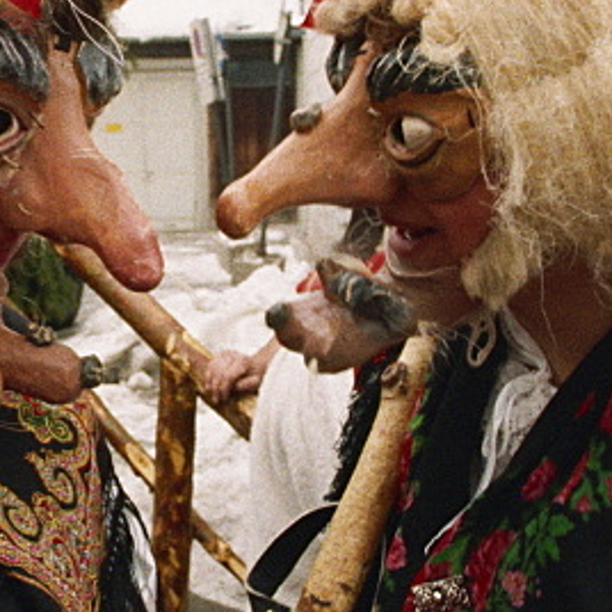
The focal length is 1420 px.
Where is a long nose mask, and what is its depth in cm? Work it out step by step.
Pixel: (364, 151)
Edges: (220, 195), (480, 117)
Span in pixels = √((480 - 220)² + (195 - 117)²) = 271 px
Physical span ≈ 13.9 cm
Distance from the camera = focal length × physical span / span in pixels = 1420 × 13.9 / 271 = 72.8 cm
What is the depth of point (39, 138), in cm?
70.8
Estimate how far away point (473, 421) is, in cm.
85.6
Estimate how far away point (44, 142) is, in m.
0.709
